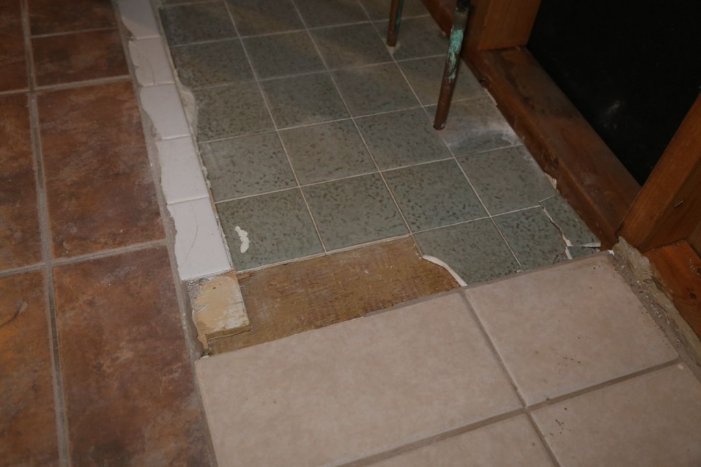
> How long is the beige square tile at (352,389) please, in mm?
At its longest, the beige square tile at (352,389) measures roughly 284mm.
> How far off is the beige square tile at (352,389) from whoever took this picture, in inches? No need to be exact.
The z-distance from the camera to the beige square tile at (352,389) is 36in.
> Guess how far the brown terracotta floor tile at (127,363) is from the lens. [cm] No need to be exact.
Looking through the camera, the brown terracotta floor tile at (127,363) is about 91cm away.
